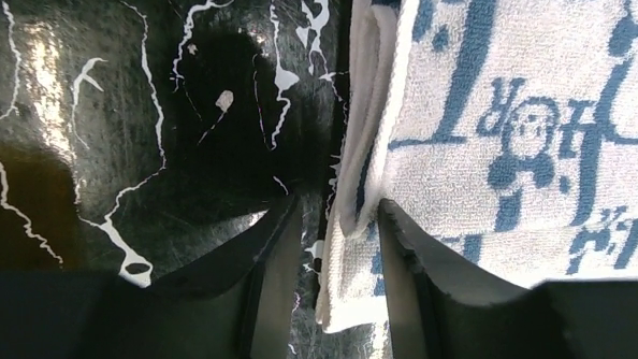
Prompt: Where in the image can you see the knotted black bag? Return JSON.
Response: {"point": null}

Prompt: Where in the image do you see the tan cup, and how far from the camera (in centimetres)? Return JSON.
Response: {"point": null, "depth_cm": null}

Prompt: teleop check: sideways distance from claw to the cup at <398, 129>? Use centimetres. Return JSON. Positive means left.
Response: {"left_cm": null}

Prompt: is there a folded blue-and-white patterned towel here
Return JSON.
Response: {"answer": true}

